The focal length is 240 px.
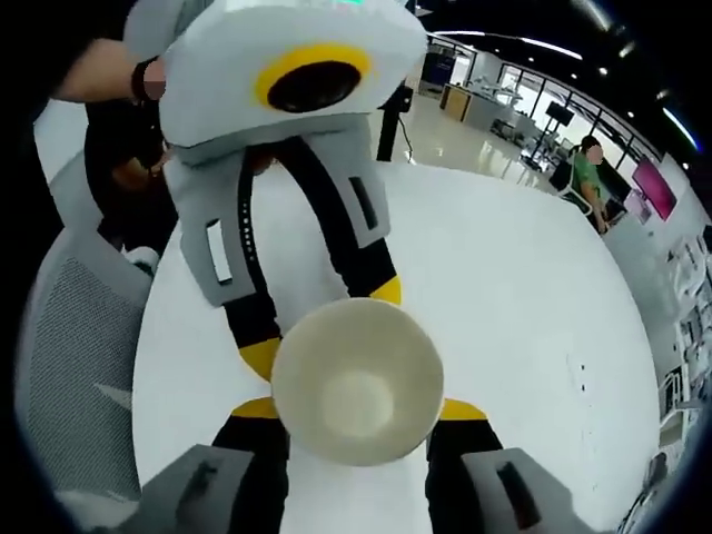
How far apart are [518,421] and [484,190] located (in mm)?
449

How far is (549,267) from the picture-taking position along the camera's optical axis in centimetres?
32.5

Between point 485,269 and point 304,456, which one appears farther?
point 485,269

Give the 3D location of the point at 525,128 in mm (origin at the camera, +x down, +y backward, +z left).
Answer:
(-3019, -2884, -3291)

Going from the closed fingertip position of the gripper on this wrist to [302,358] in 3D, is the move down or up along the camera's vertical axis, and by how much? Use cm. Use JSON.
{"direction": "up", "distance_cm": 2.5}

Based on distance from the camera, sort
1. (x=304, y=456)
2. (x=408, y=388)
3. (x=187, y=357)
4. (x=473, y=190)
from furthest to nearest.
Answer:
(x=473, y=190) → (x=187, y=357) → (x=304, y=456) → (x=408, y=388)

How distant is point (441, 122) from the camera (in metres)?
3.022

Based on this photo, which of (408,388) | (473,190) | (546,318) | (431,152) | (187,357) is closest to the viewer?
(408,388)

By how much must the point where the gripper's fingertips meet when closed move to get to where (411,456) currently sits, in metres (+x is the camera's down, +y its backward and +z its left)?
(0.102, -0.037, -0.038)

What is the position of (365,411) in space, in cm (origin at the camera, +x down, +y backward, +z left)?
(5.1, -8.4, -0.3)

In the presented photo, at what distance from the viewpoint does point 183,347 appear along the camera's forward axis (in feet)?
0.641

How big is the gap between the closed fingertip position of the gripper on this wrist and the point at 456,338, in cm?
14.7

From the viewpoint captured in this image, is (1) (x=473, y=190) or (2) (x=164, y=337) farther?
(1) (x=473, y=190)

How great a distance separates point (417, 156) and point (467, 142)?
1.335m

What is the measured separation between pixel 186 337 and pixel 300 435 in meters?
0.215

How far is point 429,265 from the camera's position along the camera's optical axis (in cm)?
28.9

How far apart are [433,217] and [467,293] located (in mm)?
139

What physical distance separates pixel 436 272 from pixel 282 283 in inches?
7.41

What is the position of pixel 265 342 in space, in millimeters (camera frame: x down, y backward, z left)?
(28, -101, 43)

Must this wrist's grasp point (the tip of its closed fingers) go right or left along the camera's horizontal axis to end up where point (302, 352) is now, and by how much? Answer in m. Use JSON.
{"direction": "left", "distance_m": 0.034}

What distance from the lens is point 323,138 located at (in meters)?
0.090

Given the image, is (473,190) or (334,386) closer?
(334,386)

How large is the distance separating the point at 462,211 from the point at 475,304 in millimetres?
188

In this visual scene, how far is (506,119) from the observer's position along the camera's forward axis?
2927 mm

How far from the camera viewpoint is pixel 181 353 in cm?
19.2

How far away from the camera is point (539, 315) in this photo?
10.36 inches

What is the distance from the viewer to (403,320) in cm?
10.3
